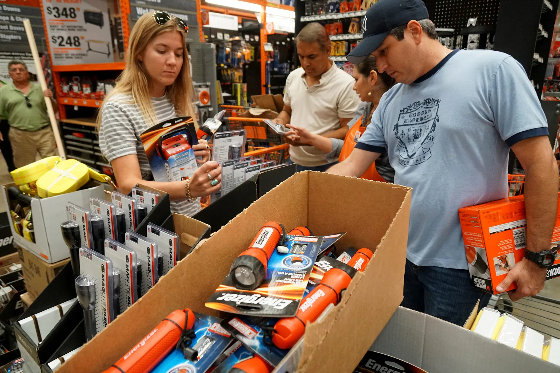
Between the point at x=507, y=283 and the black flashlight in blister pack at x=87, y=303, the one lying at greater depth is the point at x=507, y=283.
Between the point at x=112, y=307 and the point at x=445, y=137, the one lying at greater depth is the point at x=445, y=137.
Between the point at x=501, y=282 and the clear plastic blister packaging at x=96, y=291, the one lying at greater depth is the point at x=501, y=282.
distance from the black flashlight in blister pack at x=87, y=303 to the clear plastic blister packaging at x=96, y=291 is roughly 0.04 m
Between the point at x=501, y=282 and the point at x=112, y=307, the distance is 1.28 m.
